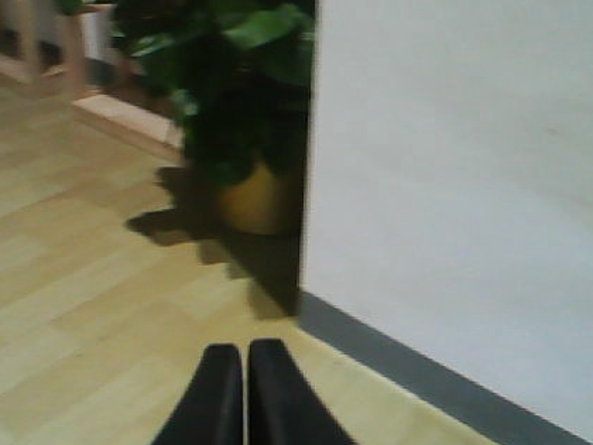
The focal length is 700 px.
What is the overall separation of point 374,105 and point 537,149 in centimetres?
28.3

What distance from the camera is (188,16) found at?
5.112ft

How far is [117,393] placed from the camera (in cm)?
138.5

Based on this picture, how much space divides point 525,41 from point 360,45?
27.9cm

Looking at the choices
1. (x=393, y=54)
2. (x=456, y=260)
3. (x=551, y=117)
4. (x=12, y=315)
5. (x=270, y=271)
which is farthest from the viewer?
(x=270, y=271)

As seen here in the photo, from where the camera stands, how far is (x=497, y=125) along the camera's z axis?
1.112 metres

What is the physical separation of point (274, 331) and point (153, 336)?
27.3 centimetres

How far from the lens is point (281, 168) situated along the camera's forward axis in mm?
1695

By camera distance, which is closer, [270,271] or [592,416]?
[592,416]

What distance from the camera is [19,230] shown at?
187.6 centimetres

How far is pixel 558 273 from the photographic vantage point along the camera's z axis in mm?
1151

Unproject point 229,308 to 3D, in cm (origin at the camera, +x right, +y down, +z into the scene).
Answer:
(-15.8, 20.5, 165.1)

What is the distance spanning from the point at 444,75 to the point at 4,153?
1674 millimetres

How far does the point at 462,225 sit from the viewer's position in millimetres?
1227

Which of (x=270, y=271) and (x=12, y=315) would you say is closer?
(x=12, y=315)

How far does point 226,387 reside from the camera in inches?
3.86

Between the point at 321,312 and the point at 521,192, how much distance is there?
565 mm

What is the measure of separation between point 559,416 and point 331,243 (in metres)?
0.510

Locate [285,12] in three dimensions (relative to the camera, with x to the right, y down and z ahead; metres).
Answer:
(-0.022, -0.424, 1.416)

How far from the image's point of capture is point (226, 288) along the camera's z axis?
1.718 m

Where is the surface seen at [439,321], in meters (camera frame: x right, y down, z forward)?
(0.266, 0.185, 1.345)

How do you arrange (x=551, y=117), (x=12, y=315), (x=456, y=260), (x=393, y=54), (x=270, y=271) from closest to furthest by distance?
(x=551, y=117)
(x=393, y=54)
(x=456, y=260)
(x=12, y=315)
(x=270, y=271)

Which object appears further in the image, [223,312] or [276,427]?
[223,312]
